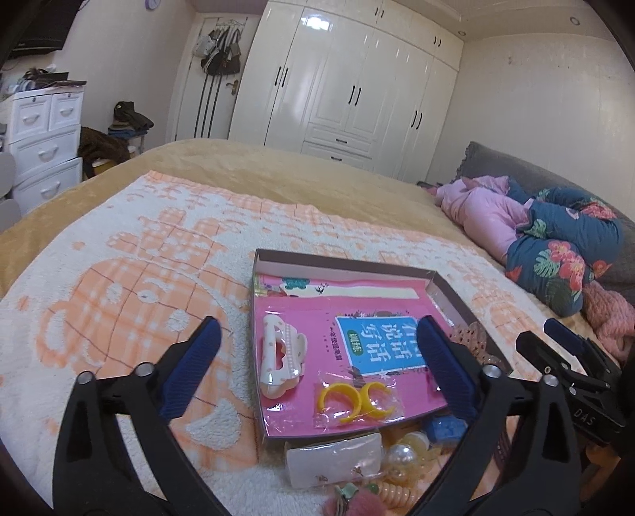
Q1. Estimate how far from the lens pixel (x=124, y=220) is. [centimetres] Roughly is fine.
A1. Approximately 31 cm.

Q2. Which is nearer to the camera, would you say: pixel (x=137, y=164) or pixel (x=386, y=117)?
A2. Pixel (x=137, y=164).

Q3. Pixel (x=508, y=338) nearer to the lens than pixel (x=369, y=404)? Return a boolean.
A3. False

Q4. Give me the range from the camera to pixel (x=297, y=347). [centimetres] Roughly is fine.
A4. Approximately 20 cm.

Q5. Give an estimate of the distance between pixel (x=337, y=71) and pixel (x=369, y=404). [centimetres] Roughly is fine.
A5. Approximately 275 cm.

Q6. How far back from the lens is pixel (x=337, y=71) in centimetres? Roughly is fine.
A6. Approximately 204 cm.

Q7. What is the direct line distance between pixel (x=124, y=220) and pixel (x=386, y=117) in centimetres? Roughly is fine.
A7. Approximately 272 cm.

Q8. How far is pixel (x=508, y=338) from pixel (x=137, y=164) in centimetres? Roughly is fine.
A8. Approximately 104 cm.

